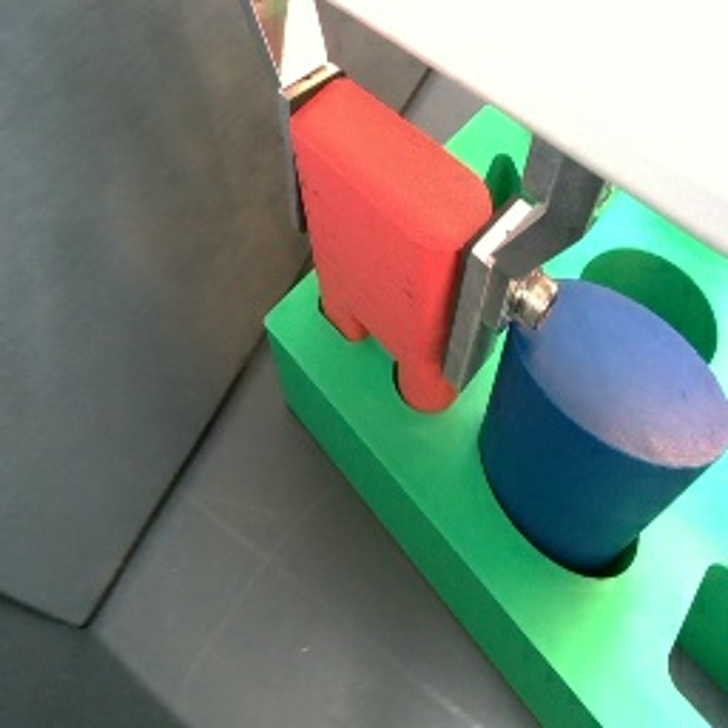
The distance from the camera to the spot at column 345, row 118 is 5.3 inches.
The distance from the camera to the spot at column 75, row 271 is 7.3 inches.
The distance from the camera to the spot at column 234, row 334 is 9.0 inches.
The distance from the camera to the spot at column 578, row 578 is 5.2 inches.
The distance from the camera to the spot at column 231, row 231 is 9.1 inches.
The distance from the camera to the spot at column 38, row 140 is 7.1 inches.
